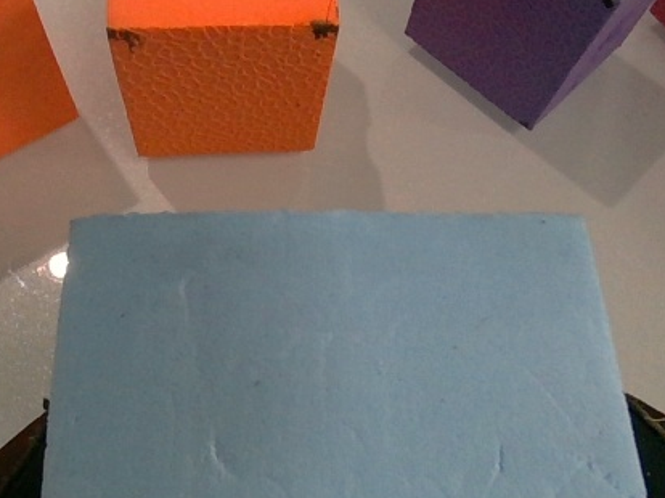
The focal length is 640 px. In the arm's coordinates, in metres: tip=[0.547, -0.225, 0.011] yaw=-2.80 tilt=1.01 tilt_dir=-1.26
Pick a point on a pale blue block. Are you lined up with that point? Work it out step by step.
Pale blue block: pixel (342, 434)
Spot straight below the gripper: (317, 401)
Error right in the image: about -0.003 m
Error up in the image: about -0.013 m
Image right, in the arm's axes = (cos(yaw), sin(yaw)) = (cos(-2.80), sin(-2.80)) = (-0.942, -0.335)
Image up, in the arm's axes = (-sin(yaw), cos(yaw)) = (0.335, -0.942)
Move = error right * image right + error up * image up = -0.003 * (-0.942, -0.335) + (-0.013) * (0.335, -0.942) = (-0.002, 0.013) m
Goal = tip + move = (0.547, -0.225) + (-0.002, 0.013) = (0.545, -0.212) m
Distance to move = sqrt((-0.002)^2 + 0.013^2) = 0.013 m
Lined up (within 0.02 m)? 0.013 < 0.02, so yes
